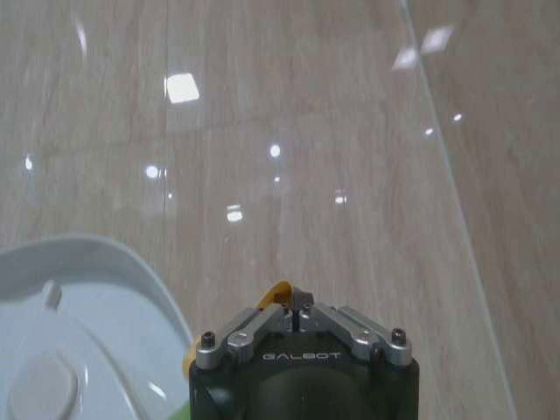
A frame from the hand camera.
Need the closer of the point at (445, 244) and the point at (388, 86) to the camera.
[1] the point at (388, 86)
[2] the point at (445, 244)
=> 2
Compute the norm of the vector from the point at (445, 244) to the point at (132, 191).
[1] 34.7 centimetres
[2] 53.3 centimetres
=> 2
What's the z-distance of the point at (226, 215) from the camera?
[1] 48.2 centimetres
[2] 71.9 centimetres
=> 1
